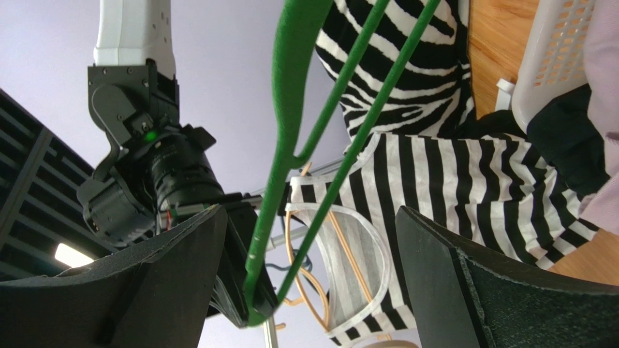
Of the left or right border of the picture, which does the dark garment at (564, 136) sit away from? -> Left
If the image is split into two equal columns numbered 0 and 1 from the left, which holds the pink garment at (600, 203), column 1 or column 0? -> Column 1
